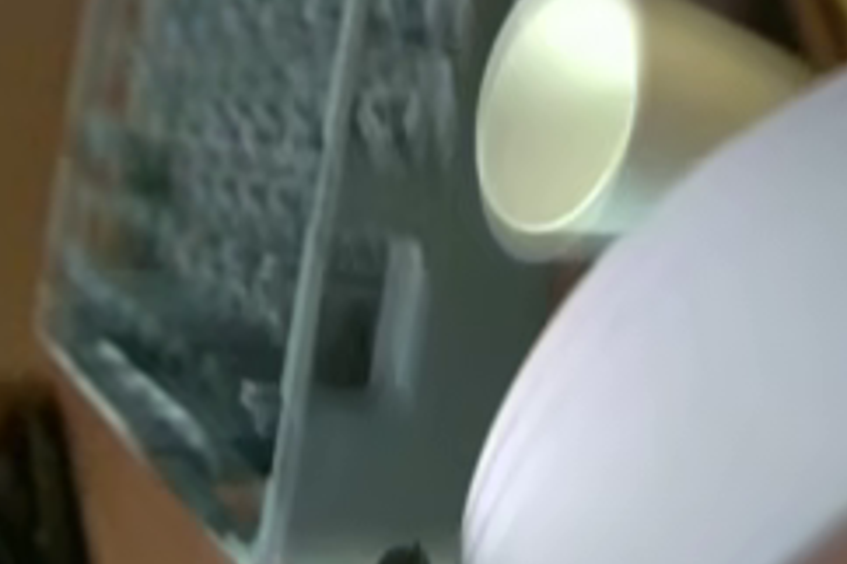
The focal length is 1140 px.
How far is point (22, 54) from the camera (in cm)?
96.0
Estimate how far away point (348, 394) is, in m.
0.426
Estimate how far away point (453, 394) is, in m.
0.439
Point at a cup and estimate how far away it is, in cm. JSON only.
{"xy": [628, 82], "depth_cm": 29.9}
